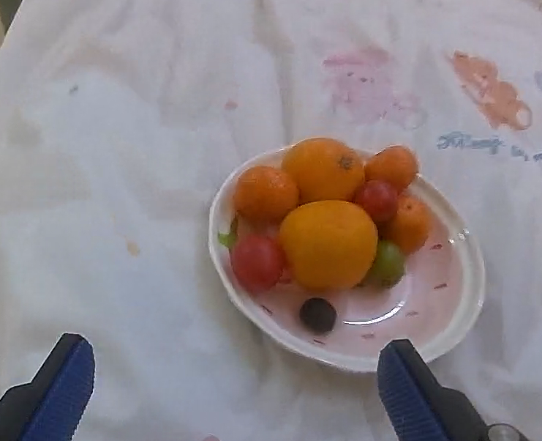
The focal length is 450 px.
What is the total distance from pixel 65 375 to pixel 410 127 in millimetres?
393

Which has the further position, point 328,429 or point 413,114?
point 413,114

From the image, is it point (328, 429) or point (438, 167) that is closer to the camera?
point (328, 429)

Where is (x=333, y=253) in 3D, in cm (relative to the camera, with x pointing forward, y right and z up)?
(26.6, 3.7, -2.0)

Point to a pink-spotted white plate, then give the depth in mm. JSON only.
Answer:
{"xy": [444, 320], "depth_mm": 280}

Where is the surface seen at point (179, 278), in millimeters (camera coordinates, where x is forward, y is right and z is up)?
(272, -56, -36)

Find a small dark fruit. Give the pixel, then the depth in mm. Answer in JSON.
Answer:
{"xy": [316, 313], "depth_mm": 273}

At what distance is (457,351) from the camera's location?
27.6 centimetres

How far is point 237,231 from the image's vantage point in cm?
30.6

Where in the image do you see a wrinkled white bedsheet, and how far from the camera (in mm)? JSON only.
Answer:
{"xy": [232, 50], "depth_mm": 446}

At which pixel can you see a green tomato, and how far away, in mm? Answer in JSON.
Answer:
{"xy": [387, 263], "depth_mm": 296}

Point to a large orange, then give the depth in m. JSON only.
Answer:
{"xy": [329, 245], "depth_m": 0.266}

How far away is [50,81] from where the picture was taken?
0.357 m

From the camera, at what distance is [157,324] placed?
0.248m

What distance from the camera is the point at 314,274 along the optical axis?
0.882 ft

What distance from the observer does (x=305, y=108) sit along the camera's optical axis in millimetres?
407

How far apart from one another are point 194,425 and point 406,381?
159 mm

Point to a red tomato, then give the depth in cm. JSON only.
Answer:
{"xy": [255, 259], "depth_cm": 26.4}

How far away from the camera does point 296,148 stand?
12.76 inches

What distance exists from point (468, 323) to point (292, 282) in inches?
4.73

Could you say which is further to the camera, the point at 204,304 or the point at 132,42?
the point at 132,42

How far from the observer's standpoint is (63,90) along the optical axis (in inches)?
13.96

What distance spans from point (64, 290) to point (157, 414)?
9.3 cm
